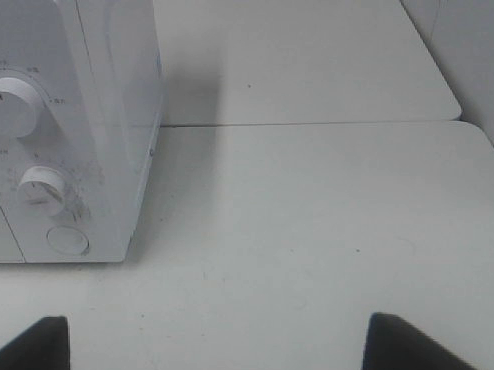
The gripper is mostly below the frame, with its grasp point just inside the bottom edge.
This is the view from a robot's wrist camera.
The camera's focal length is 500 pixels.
How do I reposition the tool tip sideways and up or down so it's aimed at the microwave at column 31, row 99?
=> left: 0.116m and up: 0.029m
Does the end effector need a leftward or rightward shift to align with the round button at column 67, row 240?
=> left
What is the forward (approach-axis) distance from the jaw tips to the microwave?
=> roughly 0.236m
From the tips of the fingers, how far forward along the approach axis is the round button at column 67, row 240?
=> roughly 0.302m
